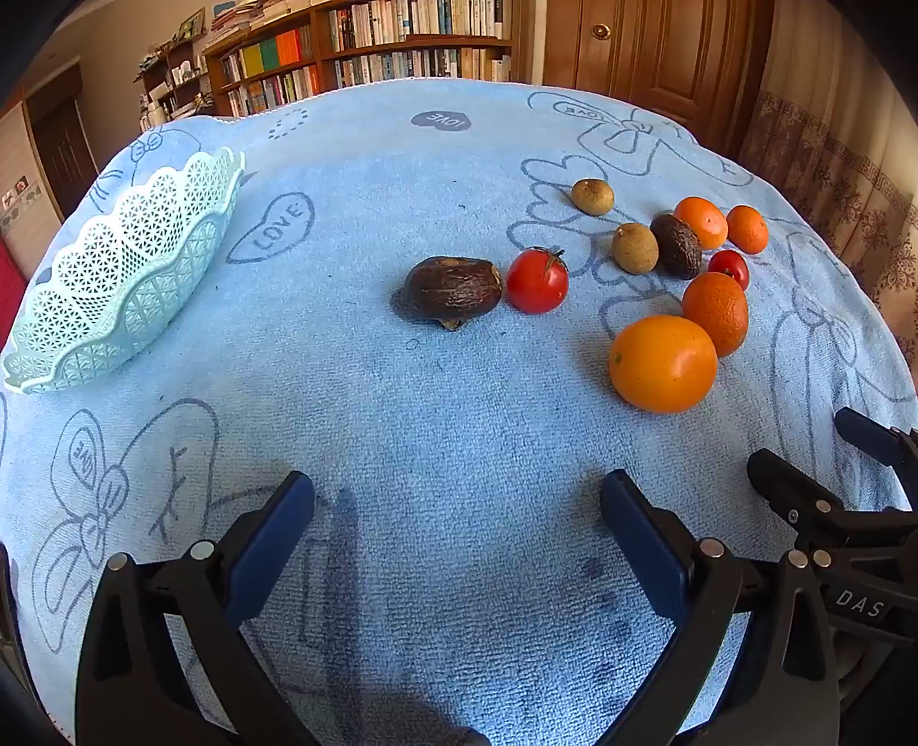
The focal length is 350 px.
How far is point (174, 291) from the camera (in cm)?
12.1
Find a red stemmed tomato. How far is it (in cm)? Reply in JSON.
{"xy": [537, 278], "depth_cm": 13.7}
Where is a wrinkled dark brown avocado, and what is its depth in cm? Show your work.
Position in the image: (451, 291)
Edges: (402, 291), (500, 296)
Size in the image = sqrt((500 - 402)^2 + (296 - 291)^2) = 98 px
Physical size: about 3.8 cm
Depth = focal length * physical size / size in the image = 350 * 3.8 / 98 = 13.6 cm
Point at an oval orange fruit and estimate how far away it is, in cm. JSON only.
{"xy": [661, 358], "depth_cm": 10.5}
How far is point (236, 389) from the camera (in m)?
0.130
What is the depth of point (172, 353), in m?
0.141
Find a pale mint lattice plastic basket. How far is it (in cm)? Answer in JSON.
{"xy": [167, 257], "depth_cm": 10.3}
